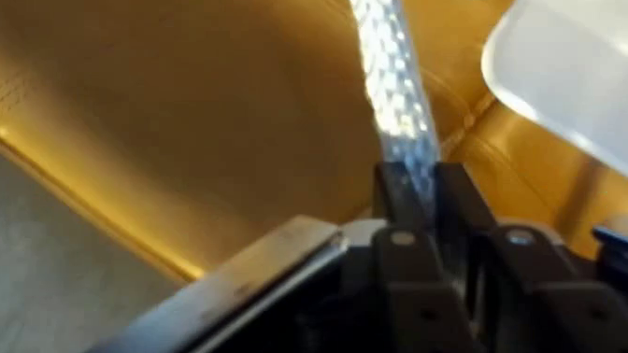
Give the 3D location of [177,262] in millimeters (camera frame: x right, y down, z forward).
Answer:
(-69, 43, 347)

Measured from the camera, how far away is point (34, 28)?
0.395 m

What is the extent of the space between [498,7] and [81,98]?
0.293 metres

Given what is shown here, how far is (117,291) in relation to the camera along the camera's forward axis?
484mm

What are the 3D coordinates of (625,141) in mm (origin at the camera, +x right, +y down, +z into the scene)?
(167, -19, 370)

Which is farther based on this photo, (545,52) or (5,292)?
(5,292)

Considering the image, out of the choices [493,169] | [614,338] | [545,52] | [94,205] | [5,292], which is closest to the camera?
[614,338]

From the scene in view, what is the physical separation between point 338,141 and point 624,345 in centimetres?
36.6

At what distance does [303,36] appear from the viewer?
497 millimetres

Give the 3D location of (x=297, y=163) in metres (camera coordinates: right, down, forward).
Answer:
(-0.010, -0.008, 0.425)

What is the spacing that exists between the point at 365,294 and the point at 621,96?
1.107 feet

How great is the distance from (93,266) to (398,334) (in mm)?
429

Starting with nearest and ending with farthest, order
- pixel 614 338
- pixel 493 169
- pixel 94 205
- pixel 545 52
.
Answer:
pixel 614 338 → pixel 94 205 → pixel 545 52 → pixel 493 169

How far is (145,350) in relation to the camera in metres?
0.096

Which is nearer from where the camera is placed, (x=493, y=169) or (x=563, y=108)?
(x=563, y=108)

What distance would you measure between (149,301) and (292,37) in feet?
0.707

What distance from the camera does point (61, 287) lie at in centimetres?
46.2

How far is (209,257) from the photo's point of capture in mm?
354

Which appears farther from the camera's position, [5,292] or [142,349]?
[5,292]

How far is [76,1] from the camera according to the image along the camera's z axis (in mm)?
421

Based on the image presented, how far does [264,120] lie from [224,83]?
37mm

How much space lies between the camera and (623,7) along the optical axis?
1.478 ft

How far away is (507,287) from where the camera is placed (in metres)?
0.119
